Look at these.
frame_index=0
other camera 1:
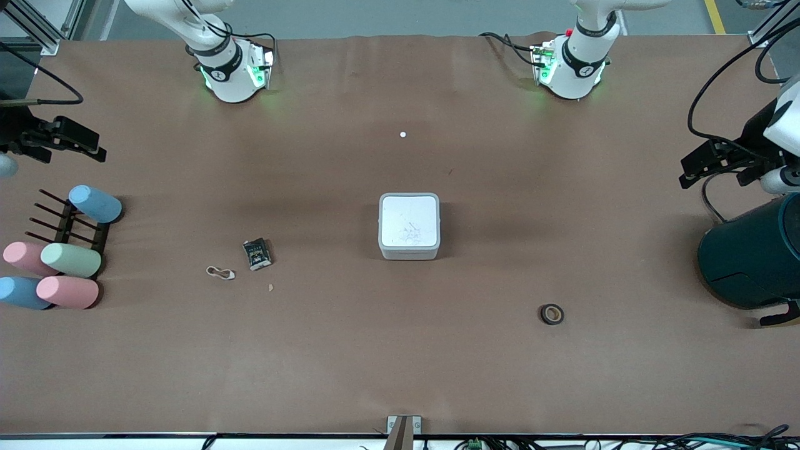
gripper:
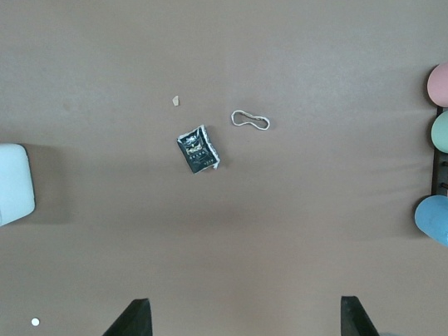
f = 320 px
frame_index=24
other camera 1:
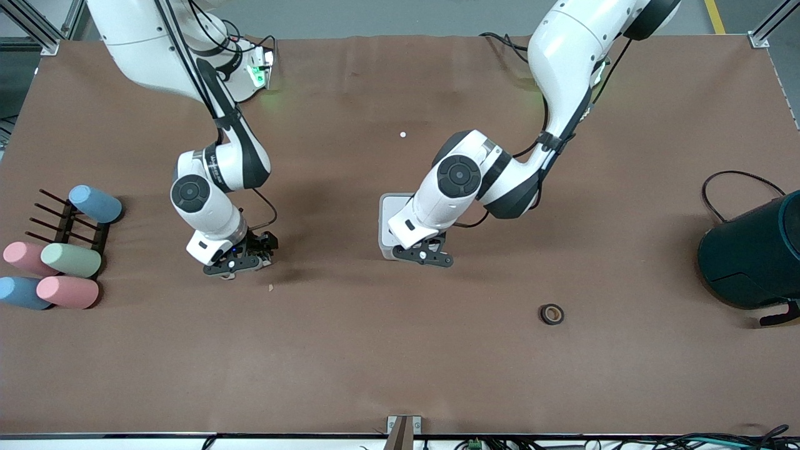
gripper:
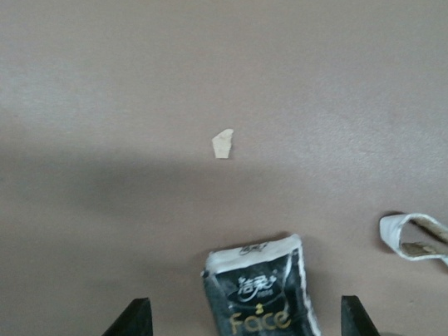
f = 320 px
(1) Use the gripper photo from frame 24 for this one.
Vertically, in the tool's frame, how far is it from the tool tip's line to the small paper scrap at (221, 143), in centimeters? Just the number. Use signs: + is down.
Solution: -8.1
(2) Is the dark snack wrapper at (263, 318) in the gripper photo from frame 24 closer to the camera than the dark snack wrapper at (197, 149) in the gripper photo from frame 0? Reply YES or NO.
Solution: YES
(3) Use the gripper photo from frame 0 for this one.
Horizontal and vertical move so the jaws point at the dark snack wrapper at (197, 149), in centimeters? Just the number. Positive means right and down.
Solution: [-11.1, -7.7]
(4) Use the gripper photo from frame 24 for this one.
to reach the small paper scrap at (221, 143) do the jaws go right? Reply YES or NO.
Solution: NO
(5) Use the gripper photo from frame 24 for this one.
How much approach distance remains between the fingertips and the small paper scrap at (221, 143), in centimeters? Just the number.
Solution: 3.4
